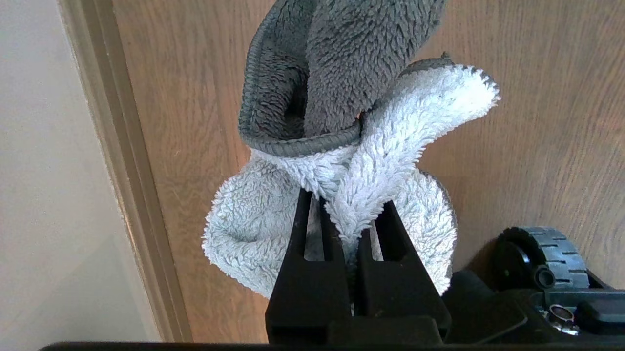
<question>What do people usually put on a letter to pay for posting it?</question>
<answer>A postage stamp.</answer>
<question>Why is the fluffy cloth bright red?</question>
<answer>It isn't red; it's grey.</answer>
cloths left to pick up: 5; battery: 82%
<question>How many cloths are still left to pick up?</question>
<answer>5 cloths</answer>
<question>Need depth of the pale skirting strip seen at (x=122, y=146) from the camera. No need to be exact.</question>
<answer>44 cm</answer>
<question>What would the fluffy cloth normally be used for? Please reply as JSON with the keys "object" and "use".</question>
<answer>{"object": "fluffy cloth", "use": "wiping and drying surfaces"}</answer>
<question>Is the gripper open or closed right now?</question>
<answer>Mostly closed, with cloth between its fingers.</answer>
